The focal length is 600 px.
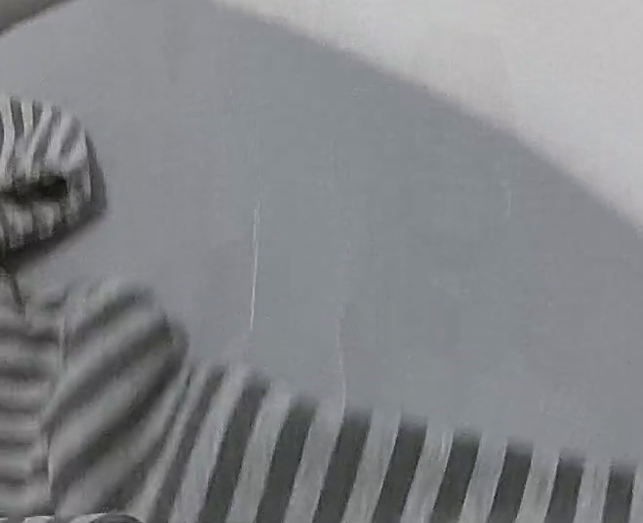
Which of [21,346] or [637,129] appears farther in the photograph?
[637,129]

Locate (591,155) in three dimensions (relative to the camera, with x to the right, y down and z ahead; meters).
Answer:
(0.156, -0.068, 0.327)

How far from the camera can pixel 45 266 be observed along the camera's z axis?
28.9 centimetres

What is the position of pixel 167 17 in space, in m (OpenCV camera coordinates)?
(-0.153, -0.259, 0.576)

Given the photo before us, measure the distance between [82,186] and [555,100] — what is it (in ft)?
0.907

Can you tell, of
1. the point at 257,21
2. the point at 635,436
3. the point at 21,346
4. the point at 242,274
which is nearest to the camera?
the point at 635,436

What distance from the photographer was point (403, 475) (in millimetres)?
188

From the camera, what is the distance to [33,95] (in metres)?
0.466

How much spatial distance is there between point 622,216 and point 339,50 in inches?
10.37

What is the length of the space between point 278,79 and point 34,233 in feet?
0.704

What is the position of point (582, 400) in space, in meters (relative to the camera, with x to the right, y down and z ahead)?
(0.102, 0.050, 0.215)

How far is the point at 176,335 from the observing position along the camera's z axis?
24.8 cm

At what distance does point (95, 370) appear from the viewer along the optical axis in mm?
214

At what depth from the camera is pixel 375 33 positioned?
0.458 m

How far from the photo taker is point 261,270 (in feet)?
0.908

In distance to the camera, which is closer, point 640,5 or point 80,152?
point 640,5

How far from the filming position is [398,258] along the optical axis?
28.0 centimetres

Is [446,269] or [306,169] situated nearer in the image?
[446,269]

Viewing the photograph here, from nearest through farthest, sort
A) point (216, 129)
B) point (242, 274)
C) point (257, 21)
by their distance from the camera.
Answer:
point (242, 274) < point (216, 129) < point (257, 21)

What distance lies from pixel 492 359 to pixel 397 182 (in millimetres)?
127

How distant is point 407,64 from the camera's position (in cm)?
44.0

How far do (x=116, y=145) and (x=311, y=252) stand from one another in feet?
0.578

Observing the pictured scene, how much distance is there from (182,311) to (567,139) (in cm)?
24.3
